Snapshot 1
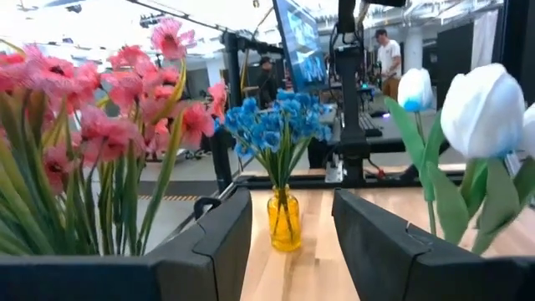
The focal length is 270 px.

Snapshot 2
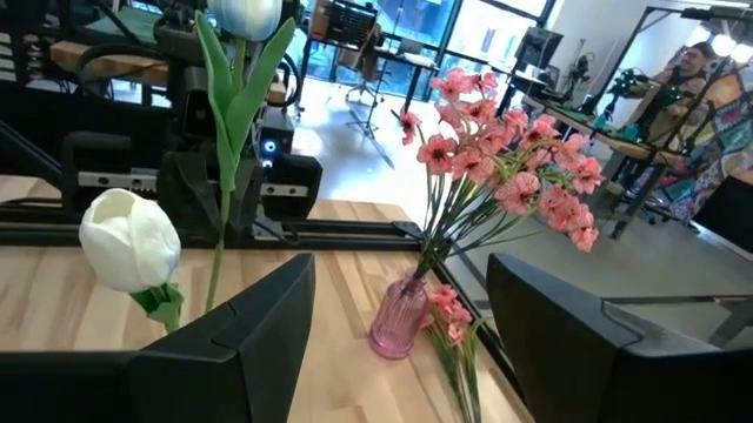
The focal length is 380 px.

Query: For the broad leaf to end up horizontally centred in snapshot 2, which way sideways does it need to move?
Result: right
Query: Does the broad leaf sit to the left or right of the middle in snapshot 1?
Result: right
